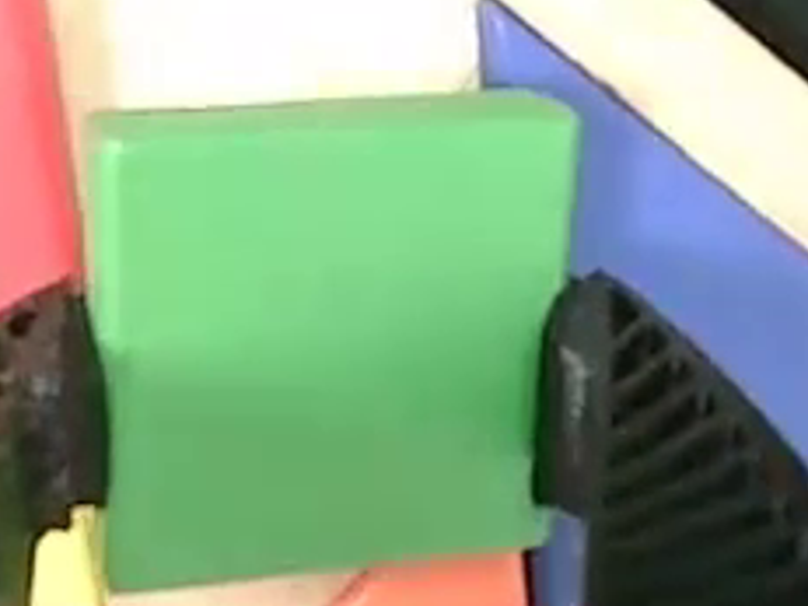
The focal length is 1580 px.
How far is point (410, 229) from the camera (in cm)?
12.3
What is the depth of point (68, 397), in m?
0.117
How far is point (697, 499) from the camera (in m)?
0.105
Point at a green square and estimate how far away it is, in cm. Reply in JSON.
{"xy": [330, 278], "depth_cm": 12.3}
